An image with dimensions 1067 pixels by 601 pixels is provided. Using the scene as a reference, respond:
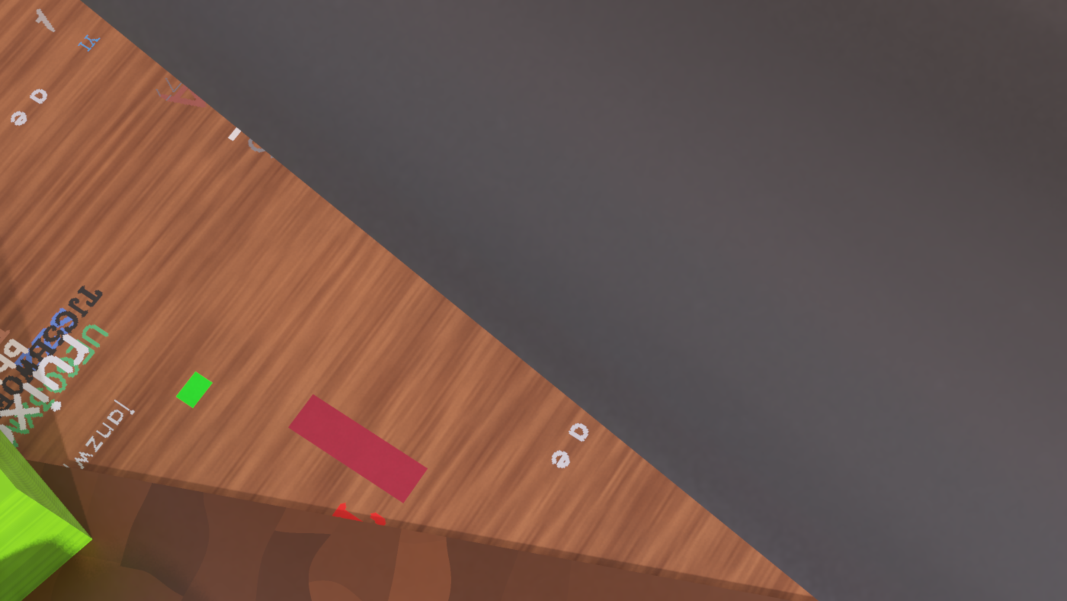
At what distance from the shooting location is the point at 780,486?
130 mm

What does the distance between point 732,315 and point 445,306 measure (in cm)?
34.7

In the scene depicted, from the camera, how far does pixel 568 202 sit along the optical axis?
134 millimetres

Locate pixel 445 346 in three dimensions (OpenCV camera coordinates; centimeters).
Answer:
(-3.0, 1.6, 46.4)

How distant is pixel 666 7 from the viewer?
0.420 feet

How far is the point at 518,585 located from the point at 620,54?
12.70 inches

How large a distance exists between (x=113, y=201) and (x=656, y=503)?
0.715 feet

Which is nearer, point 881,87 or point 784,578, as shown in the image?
point 881,87

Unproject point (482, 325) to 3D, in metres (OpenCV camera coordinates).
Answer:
(-0.006, 0.003, 0.155)

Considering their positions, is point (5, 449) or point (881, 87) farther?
point (5, 449)

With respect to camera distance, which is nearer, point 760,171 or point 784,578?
point 760,171

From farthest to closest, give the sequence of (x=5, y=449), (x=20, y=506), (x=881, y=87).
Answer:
(x=5, y=449) → (x=20, y=506) → (x=881, y=87)

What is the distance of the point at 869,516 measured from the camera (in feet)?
0.41

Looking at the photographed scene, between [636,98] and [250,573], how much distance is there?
33.9cm

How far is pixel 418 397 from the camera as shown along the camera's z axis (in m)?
0.46

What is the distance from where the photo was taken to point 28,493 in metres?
0.39

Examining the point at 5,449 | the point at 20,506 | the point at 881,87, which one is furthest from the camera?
the point at 5,449

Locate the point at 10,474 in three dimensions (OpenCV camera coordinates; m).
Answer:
(-0.149, 0.049, 0.391)

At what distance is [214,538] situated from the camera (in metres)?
0.44

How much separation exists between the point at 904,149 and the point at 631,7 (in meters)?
0.03

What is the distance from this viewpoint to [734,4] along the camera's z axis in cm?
12.7

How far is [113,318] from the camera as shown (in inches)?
18.54

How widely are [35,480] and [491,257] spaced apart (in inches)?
13.07
